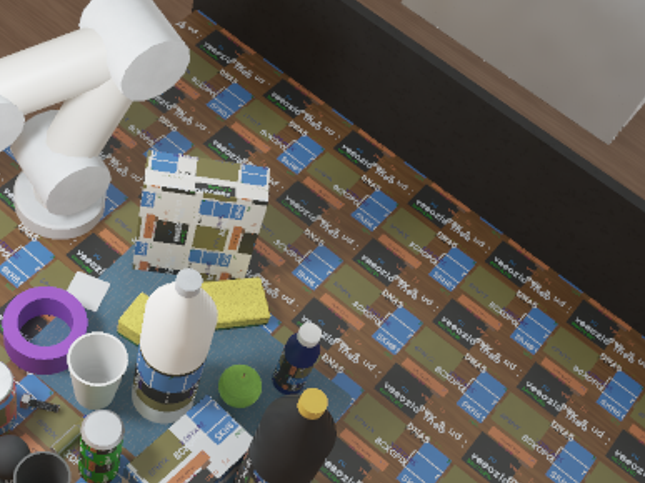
Input: For the cup located at [97, 367] and the bottle located at [282, 458], which is farther from the camera? Format: JSON
Output: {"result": "cup"}
Input: Nearer to camera: the box located at [199, 215], or point [517, 232]? Format: JSON
Output: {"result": "box located at [199, 215]"}
Input: camera to point [580, 24] distance pls
Report lengths in feet. Format: JSON
Output: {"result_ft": 8.5}
Input: Which is farther out, point [359, 157] or point [155, 258]? Format: JSON
Output: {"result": "point [359, 157]"}
Input: Tell me if the ball located at [5, 455] is beyond 7 ft from the camera. Format: JSON
Output: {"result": false}
Input: From where this photo was taken, how far away is point [77, 224], in feet? Format: JSON
Output: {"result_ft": 4.8}
Input: Work out how far point [414, 475] is from the camera's viewpoint. Report lengths in feet. Format: JSON
Output: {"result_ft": 4.6}
Input: What's the camera's distance to point [170, 179], in feet? Format: JSON
Output: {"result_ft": 4.3}
